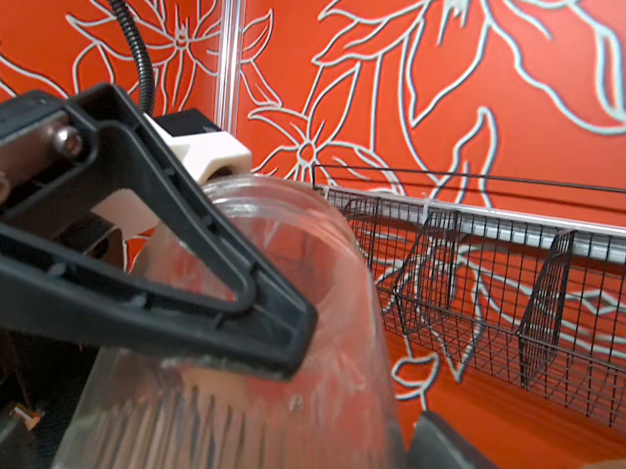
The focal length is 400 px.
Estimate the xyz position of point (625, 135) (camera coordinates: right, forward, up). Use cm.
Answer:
(29.6, 47.1, 9.4)

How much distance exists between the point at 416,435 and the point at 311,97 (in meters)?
0.662

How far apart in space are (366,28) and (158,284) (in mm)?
638

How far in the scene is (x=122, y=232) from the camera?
5.65 inches

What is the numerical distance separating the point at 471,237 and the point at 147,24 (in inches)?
24.86

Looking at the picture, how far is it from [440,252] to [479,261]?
0.047m

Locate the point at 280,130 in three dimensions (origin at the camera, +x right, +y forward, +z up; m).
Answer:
(-0.067, 0.765, 0.188)

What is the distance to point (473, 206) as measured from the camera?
560mm

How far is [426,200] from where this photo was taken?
1.870 feet

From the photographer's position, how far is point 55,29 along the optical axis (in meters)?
0.559

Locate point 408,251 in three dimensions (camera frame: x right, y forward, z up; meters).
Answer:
(0.127, 0.619, -0.020)

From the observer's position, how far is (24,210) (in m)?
0.082

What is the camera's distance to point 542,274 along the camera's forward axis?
47.9 centimetres

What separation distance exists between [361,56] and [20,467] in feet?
2.149

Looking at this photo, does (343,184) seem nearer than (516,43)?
No

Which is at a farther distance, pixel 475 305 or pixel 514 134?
pixel 475 305

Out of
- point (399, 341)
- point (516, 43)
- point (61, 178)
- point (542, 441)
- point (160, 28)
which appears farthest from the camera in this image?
point (160, 28)

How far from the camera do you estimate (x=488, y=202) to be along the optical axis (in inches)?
21.74

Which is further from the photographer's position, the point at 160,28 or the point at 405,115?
the point at 160,28

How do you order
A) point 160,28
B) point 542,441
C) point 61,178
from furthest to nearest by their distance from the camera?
point 160,28 > point 542,441 > point 61,178

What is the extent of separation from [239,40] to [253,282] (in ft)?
2.724

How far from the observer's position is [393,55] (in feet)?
1.997

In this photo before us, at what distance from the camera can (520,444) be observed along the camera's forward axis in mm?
565
